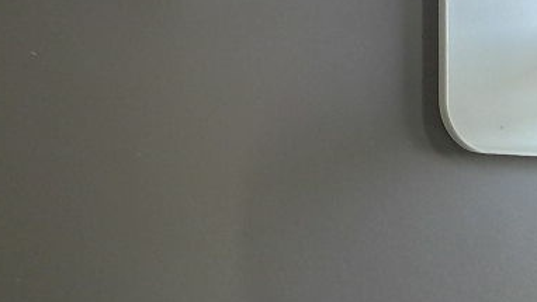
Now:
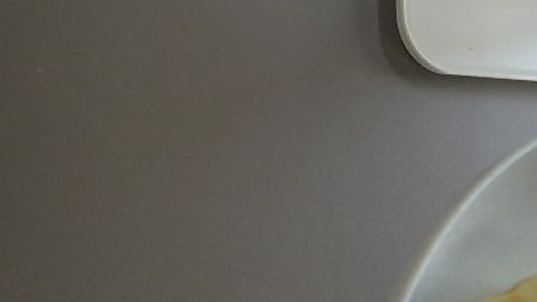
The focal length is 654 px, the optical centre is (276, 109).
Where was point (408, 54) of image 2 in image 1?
[447, 134]
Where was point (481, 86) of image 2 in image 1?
[509, 161]
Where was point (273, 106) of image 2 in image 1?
[332, 183]
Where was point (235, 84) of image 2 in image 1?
[301, 165]
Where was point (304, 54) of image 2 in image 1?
[359, 136]
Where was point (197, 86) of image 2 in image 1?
[269, 167]
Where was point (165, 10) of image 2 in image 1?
[244, 99]
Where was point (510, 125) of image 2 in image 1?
[533, 197]
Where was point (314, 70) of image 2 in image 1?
[367, 151]
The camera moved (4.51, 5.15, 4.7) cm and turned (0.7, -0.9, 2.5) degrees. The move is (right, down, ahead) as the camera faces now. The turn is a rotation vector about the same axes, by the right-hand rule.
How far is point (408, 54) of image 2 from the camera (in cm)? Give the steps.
Same point in image 1: (447, 134)
Lens distortion: small
Corrected for the turn = (447, 134) rotated by (-0.7, 0.9, -2.5) degrees = (459, 134)
Parallax in y = 134 - 54 = 80 px
Pixels from centre = 134 - 109 = 25 px
Depth = (focal length · move down - pixels from centre · move ahead) / parallax = (654 · 5.15 - 25 · 4.7) / 80 = (3368.1 - 117.5) / 80 = 3250.6 / 80 = 40.6 cm
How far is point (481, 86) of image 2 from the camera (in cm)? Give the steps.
Same point in image 1: (509, 161)
Lens distortion: small
Corrected for the turn = (509, 161) rotated by (-0.7, 0.9, -2.5) degrees = (523, 159)
Parallax in y = 159 - 86 = 73 px
Pixels from centre = 159 - 109 = 50 px
Depth = (focal length · move down - pixels from centre · move ahead) / parallax = (654 · 5.15 - 50 · 4.7) / 73 = (3368.1 - 235) / 73 = 3133.1 / 73 = 42.9 cm
